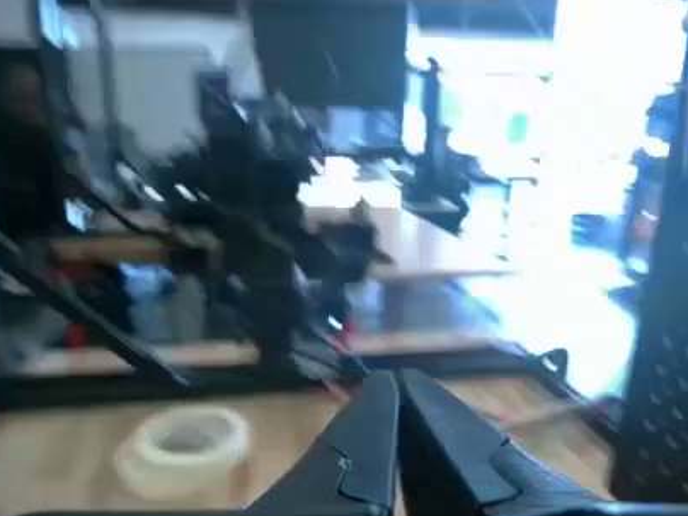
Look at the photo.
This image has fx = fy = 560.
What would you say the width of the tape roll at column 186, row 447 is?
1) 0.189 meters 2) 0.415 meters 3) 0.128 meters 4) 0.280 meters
3)
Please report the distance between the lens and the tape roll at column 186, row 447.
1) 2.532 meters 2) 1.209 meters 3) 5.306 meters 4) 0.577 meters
4)
